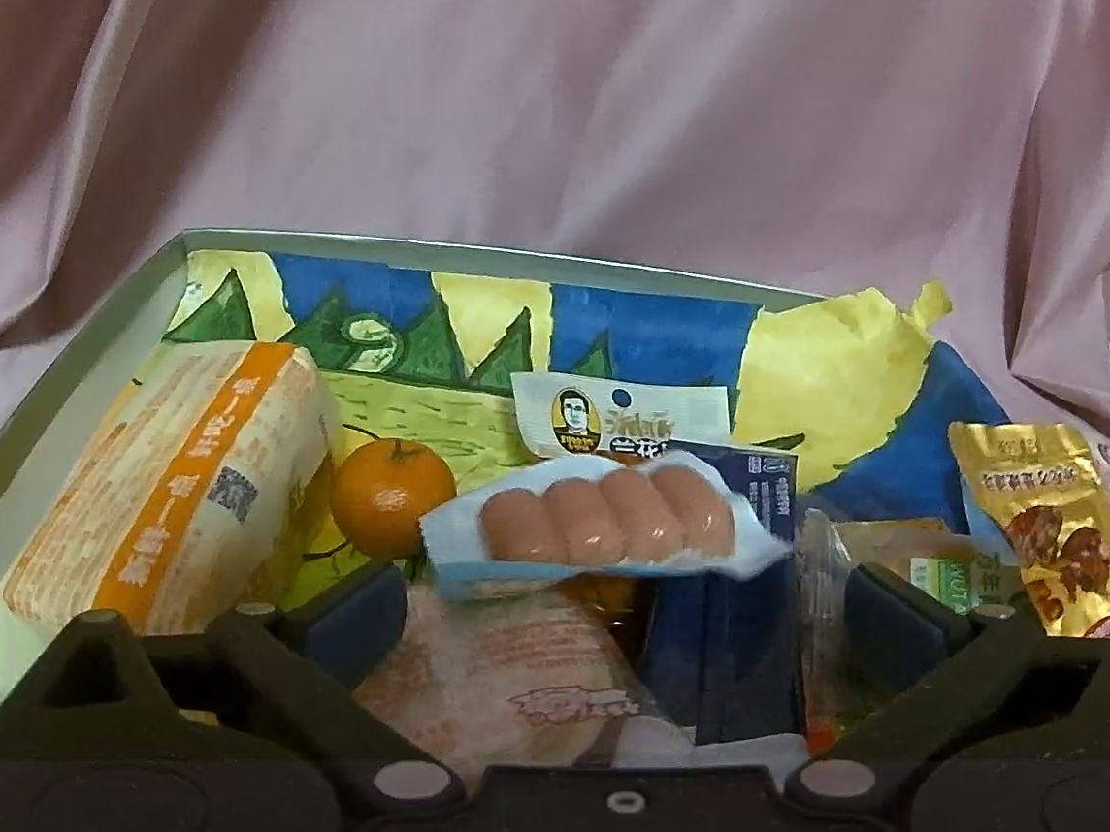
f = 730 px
real length of the sausage pack at x=577, y=514? [inches] 2.9 inches
Distance from the orange at x=388, y=483 to the tray at x=103, y=365? [inches] 5.3 inches
Is the sausage pack at x=577, y=514 farther from the camera than the orange, or is it the other way around? The orange
